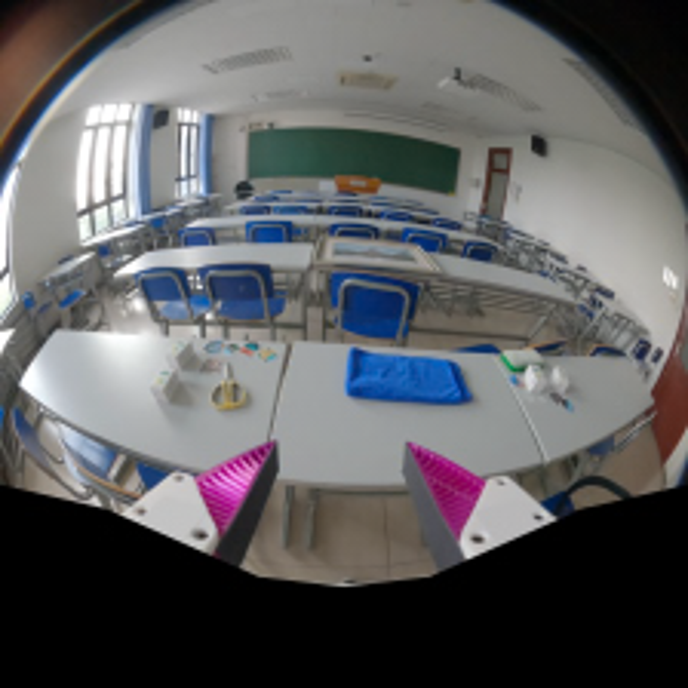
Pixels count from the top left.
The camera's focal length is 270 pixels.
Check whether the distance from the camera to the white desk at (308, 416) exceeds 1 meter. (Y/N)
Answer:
N.
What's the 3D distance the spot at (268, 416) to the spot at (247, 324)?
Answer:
Roughly 1.11 meters in a straight line.
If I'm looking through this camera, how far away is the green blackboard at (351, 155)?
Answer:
Close to 5.49 meters.
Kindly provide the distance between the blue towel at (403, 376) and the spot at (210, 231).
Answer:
It comes to 1.94 meters.
